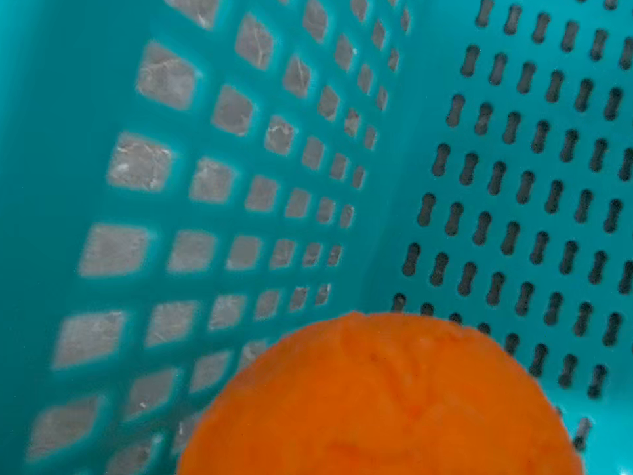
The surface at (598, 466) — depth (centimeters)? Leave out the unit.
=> 12.0
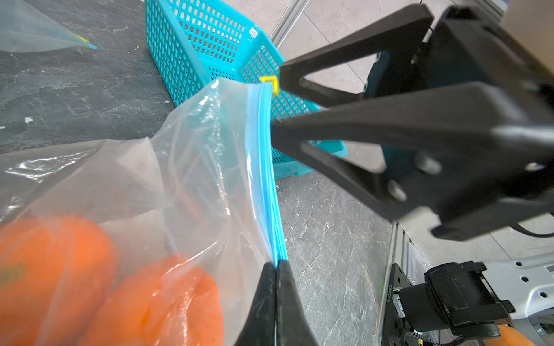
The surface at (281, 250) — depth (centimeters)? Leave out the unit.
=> 9.1
